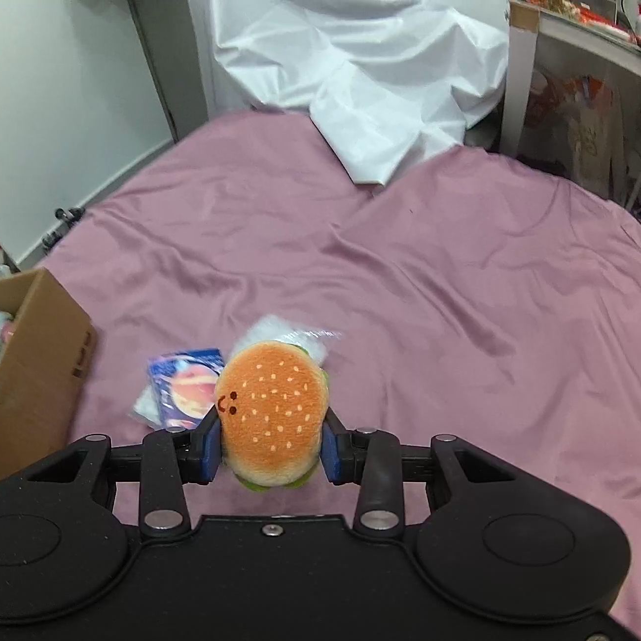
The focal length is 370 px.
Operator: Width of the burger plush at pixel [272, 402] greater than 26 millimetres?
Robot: yes
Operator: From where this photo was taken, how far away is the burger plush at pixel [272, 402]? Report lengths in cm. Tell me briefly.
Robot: The distance from the camera to the burger plush at pixel [272, 402] is 12 centimetres.
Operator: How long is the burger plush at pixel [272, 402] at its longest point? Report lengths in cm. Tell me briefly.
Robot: The maximum extent of the burger plush at pixel [272, 402] is roughly 5 centimetres.
